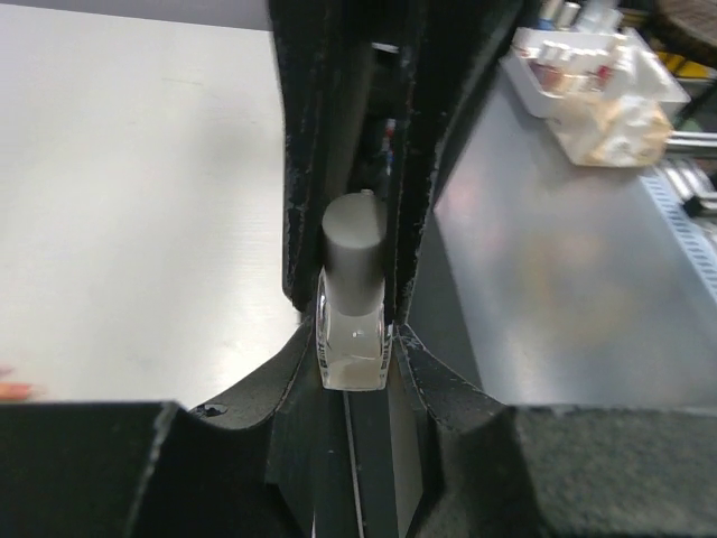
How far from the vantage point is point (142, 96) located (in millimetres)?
538

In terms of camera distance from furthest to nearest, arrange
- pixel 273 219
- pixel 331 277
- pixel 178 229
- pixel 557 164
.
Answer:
pixel 557 164
pixel 273 219
pixel 178 229
pixel 331 277

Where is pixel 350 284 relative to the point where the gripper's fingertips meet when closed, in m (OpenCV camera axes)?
(-0.001, -0.015, -0.046)

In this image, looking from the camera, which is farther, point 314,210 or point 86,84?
point 86,84

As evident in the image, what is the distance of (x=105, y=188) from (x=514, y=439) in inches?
20.28

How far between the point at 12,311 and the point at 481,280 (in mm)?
447

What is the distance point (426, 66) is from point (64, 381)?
1.288ft

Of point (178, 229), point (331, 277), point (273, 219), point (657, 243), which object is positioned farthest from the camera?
point (657, 243)

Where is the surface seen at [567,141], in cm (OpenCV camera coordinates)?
(29.8, -19.4, 63.1)

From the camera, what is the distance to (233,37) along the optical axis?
0.638 m

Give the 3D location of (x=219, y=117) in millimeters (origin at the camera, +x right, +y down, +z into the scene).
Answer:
(-178, -198, 545)

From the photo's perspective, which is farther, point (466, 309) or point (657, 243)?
point (657, 243)

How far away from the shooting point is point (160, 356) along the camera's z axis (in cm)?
37.7

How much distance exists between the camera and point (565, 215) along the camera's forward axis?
568mm

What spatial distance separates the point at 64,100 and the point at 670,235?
0.786 meters

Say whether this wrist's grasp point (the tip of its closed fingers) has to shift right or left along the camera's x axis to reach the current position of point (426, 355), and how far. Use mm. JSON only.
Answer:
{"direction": "right", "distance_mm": 18}

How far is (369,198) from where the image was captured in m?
0.099

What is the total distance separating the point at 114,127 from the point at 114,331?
0.862 feet

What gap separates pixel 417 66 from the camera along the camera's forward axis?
76 mm

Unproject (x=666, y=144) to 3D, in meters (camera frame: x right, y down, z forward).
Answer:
(0.435, -0.188, 0.620)

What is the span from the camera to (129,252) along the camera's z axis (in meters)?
0.423

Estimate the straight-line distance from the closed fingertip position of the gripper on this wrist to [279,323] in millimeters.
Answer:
277

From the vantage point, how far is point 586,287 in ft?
1.676

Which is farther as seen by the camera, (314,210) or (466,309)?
(466,309)

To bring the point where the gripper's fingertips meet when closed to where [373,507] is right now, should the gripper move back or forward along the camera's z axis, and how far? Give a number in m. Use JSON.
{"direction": "forward", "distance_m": 0.196}

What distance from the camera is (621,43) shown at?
0.659m

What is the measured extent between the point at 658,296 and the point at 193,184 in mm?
560
